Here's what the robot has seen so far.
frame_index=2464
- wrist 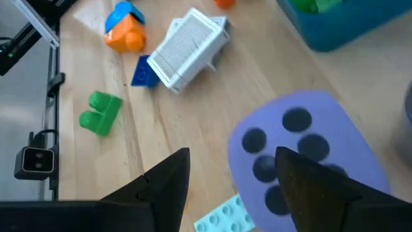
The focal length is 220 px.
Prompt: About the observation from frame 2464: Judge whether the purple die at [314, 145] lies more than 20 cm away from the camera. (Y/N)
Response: N

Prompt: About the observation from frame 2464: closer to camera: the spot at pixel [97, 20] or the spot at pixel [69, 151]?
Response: The spot at pixel [69, 151]

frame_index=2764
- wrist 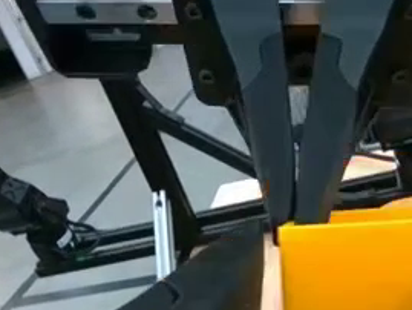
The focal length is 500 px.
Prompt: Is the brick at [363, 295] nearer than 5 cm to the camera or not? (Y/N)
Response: N

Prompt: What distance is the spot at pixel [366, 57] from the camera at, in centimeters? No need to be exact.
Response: About 12 cm

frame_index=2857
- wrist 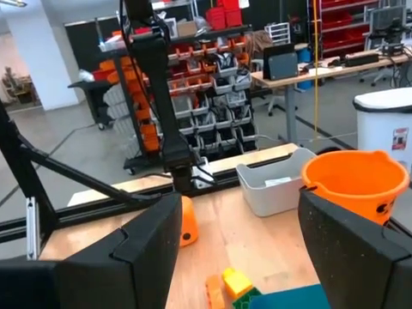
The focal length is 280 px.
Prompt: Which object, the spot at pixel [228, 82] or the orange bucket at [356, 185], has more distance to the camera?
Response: The spot at pixel [228, 82]

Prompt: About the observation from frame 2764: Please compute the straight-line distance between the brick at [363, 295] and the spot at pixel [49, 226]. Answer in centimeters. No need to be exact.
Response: About 81 cm

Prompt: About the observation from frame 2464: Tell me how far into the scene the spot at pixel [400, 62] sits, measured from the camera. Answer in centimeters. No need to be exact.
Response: About 18 cm

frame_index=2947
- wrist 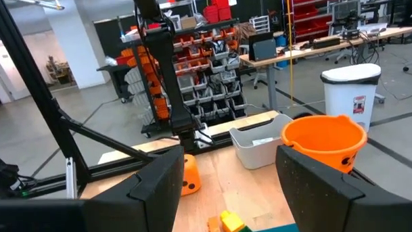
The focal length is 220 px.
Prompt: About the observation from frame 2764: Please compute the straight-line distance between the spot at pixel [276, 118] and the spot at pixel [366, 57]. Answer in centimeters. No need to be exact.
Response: About 3 cm

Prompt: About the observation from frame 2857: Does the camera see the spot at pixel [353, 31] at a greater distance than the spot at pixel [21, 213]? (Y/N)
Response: Y

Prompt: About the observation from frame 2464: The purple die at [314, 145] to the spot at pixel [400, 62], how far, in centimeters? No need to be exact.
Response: About 13 cm

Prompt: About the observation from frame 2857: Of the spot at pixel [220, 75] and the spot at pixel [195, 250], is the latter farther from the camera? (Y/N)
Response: N

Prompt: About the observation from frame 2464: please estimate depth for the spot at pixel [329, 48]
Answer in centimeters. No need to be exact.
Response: About 20 cm

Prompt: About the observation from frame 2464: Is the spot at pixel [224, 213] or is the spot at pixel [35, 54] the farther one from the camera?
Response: The spot at pixel [35, 54]

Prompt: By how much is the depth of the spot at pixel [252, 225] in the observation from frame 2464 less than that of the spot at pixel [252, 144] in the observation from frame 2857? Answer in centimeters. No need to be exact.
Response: 226 cm

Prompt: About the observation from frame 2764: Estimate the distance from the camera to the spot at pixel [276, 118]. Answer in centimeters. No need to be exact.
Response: About 12 cm

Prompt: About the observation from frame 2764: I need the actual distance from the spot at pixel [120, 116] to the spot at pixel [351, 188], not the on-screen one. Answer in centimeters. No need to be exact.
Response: About 35 cm

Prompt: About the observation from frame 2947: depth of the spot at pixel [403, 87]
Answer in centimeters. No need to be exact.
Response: About 271 cm

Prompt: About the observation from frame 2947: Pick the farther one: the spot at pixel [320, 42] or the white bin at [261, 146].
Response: The spot at pixel [320, 42]

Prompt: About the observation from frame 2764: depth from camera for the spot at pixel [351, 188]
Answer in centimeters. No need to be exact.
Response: About 72 cm

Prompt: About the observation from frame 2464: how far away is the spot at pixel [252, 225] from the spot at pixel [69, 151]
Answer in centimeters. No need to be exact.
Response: About 34 cm

